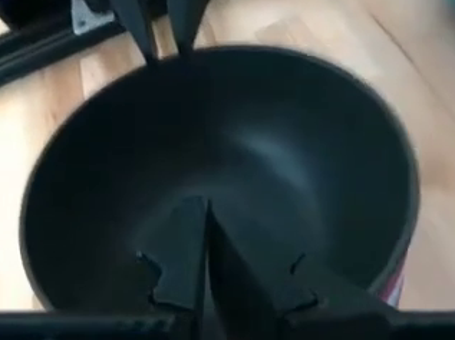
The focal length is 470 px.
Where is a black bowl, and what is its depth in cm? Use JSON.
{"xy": [241, 125], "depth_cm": 22.7}
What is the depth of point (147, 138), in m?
0.231
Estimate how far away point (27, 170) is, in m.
0.427
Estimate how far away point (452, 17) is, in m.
0.363
